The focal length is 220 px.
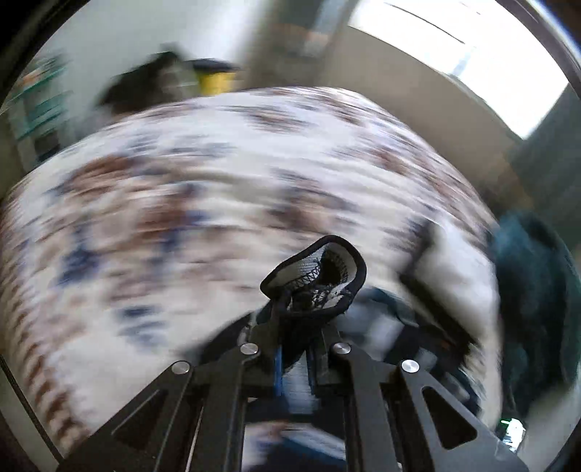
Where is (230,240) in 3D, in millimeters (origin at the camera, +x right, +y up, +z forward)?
(-85, 12, 302)

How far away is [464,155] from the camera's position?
96.5 centimetres

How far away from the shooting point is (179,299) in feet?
0.739

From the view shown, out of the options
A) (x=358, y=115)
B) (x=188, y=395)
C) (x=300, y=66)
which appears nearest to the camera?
(x=188, y=395)

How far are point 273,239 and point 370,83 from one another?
4.713 ft

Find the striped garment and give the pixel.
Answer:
(320,280)

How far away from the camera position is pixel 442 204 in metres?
0.616

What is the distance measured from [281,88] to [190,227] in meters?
0.734

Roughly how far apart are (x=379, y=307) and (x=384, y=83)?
1.452m

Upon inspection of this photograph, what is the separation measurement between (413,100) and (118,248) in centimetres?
155.8

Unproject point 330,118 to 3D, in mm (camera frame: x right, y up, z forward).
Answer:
(131, 433, 639)

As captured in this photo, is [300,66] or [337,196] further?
[300,66]

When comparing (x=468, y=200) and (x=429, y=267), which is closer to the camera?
(x=429, y=267)

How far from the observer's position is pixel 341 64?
3.680 feet

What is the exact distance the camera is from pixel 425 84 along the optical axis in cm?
88.4

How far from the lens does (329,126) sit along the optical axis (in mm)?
594

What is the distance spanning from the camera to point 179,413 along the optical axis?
45mm

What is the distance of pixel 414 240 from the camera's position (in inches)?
18.32
